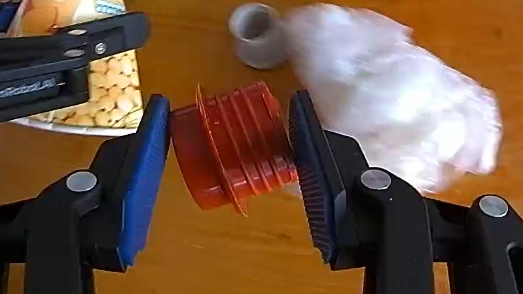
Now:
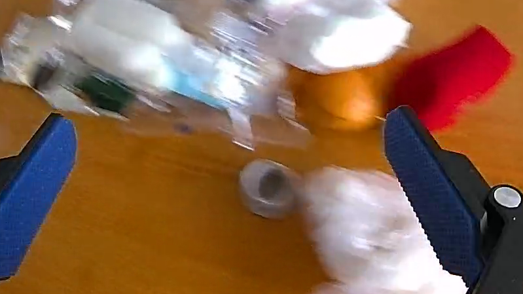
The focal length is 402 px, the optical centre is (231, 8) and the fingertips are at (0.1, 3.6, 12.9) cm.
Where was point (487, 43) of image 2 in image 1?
out of view
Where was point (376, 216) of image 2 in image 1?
[359, 41]
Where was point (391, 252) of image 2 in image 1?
[379, 77]
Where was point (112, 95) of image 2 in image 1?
out of view
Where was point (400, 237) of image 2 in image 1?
[387, 62]
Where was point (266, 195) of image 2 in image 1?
[252, 35]
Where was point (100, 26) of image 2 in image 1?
out of view
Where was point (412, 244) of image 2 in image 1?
[403, 69]
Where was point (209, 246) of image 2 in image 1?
[199, 99]
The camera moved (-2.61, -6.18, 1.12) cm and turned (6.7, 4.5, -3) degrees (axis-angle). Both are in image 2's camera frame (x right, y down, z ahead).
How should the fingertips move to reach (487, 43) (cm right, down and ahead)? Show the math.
Same point in image 1: out of view, so can't triangulate
Depth by eye ≈ 19.4 cm
Right of the camera ≈ 14.6 cm
Down from the camera ≈ 2.0 cm
Offset = (right, down, depth) - fingertips = (14.6, 2.0, 19.4) - (0.1, 3.6, 12.9) = (14.5, -1.6, 6.5) cm
Is that point where the fingertips would close? no
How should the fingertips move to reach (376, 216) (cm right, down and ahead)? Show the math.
Same point in image 1: (359, 41)
Lens distortion: too large to triangulate
Depth by eye ≈ 16.1 cm
Right of the camera ≈ 6.8 cm
Down from the camera ≈ 9.7 cm
Offset = (right, down, depth) - fingertips = (6.8, 9.7, 16.1) - (0.1, 3.6, 12.9) = (6.7, 6.1, 3.2) cm
Is that point where the fingertips would close? no
